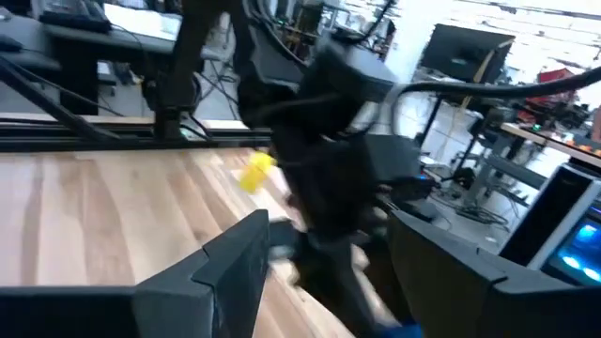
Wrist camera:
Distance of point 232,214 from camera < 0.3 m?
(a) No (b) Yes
(a) No
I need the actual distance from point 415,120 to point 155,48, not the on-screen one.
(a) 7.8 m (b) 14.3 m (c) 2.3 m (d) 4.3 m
(d) 4.3 m
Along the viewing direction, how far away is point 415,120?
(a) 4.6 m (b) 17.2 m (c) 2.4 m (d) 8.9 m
(a) 4.6 m
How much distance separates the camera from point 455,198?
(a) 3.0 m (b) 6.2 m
(a) 3.0 m
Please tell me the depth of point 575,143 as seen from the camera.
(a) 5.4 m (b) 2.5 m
(b) 2.5 m
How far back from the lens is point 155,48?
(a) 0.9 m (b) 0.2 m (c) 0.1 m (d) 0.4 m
(a) 0.9 m
